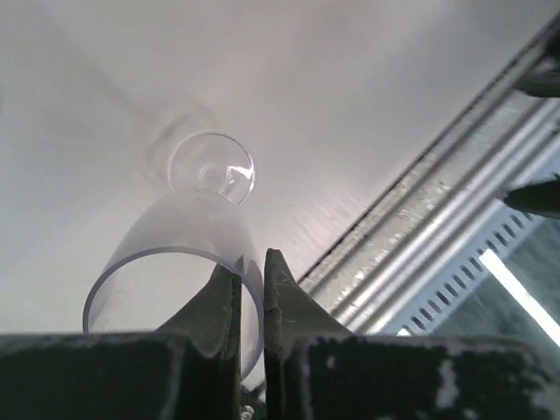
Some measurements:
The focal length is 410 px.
Is it point (100, 101) or point (499, 220) that's closer to the camera? Format: JSON
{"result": "point (100, 101)"}

camera to point (260, 417) distance pls
Use millimeters. Format: JSON
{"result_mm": 382}

how far apart point (409, 14) and point (460, 269)
Use millimeters. Format: JSON
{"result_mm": 236}

